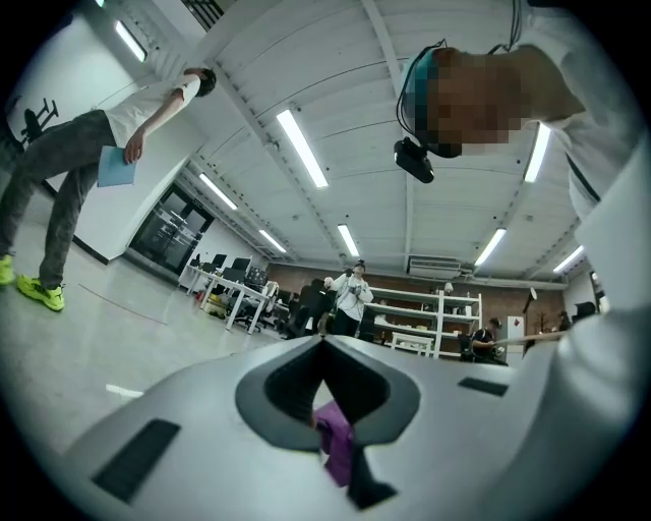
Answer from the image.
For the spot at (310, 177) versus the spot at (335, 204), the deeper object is the spot at (335, 204).
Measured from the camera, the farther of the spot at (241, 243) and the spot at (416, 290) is the spot at (241, 243).
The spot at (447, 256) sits 10.7 ft from the camera.
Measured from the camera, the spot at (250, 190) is 10.9 ft away.
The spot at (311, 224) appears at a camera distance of 12.8 ft.
